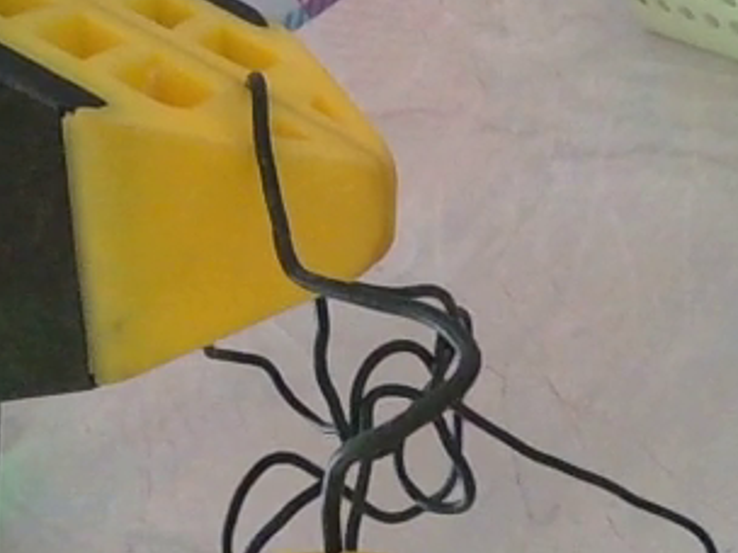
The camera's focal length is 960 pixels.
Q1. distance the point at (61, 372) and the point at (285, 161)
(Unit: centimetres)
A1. Close to 3.7 cm.

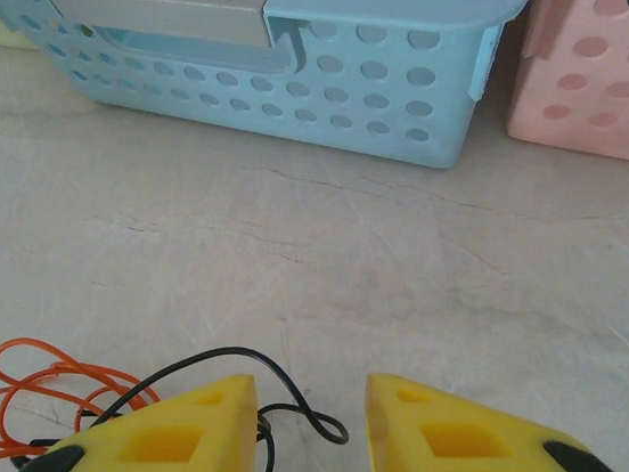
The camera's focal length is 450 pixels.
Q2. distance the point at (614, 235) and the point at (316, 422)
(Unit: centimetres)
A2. Close to 12.5 cm.

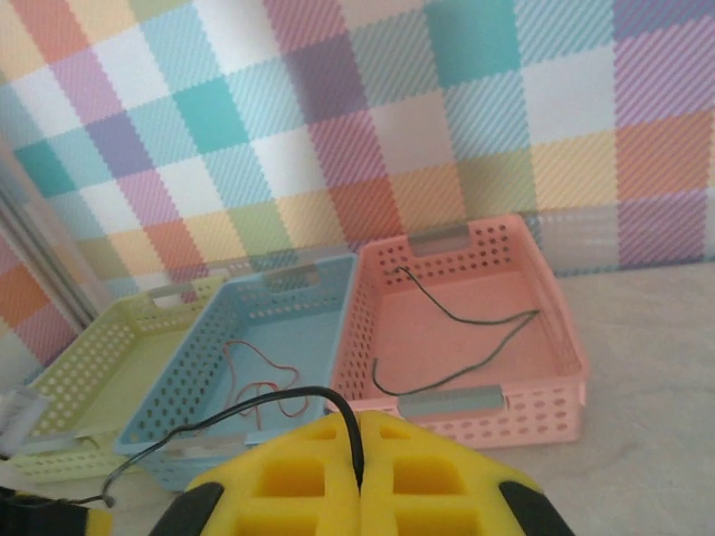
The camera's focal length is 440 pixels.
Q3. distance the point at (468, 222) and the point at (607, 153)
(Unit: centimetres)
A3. Close to 17.2 cm.

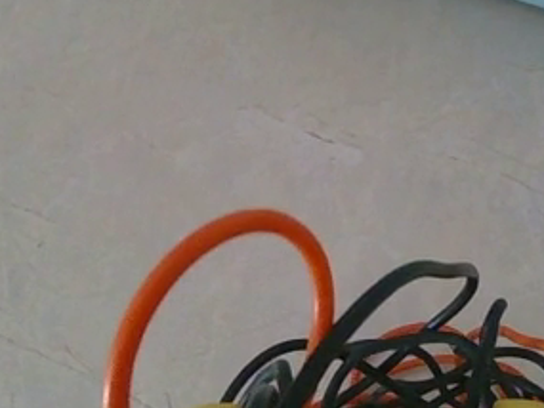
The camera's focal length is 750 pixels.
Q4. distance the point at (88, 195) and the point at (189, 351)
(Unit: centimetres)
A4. Close to 5.8 cm.

